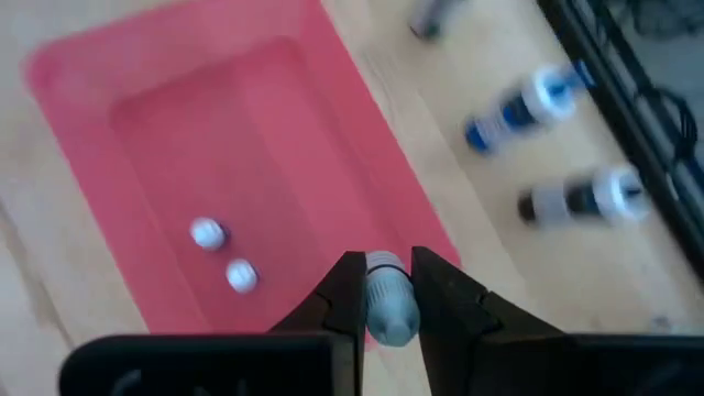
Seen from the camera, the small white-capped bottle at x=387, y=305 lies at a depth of 8.6 cm.
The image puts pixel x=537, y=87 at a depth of 22.7 cm.
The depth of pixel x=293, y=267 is 27.7 cm.
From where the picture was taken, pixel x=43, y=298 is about 24.8 cm away.
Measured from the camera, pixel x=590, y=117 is 33.7 cm away.
